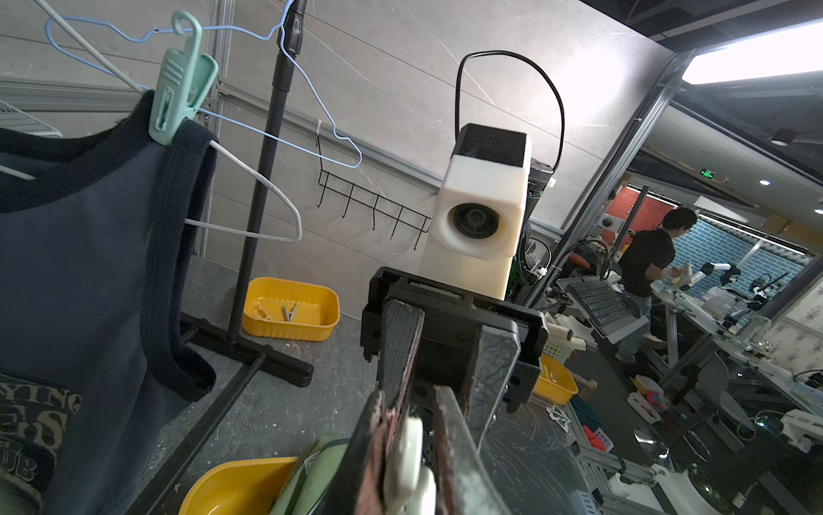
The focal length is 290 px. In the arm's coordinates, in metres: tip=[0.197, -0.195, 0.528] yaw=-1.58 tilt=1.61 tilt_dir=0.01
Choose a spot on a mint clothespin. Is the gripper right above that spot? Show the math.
Mint clothespin: pixel (187, 70)
Where the gripper would land: below the picture
Error right in the picture: about -0.156 m
Error up in the picture: about 0.121 m
Picture right, in the arm's axes = (cos(yaw), sin(yaw)) = (cos(-1.58), sin(-1.58)) = (-0.009, -1.000)
Picture up, in the arm's axes = (-sin(yaw), cos(yaw)) = (1.000, -0.009)
Move = error right * picture right + error up * picture up = -0.156 * (-0.009, -1.000) + 0.121 * (1.000, -0.009) = (0.122, 0.155) m
Goal = tip + move = (0.197, -0.195) + (0.122, 0.155) = (0.319, -0.040) m
Distance to move = sqrt(0.122^2 + 0.155^2) = 0.197 m
Lined up (within 0.02 m)? 0.197 >= 0.02, so no
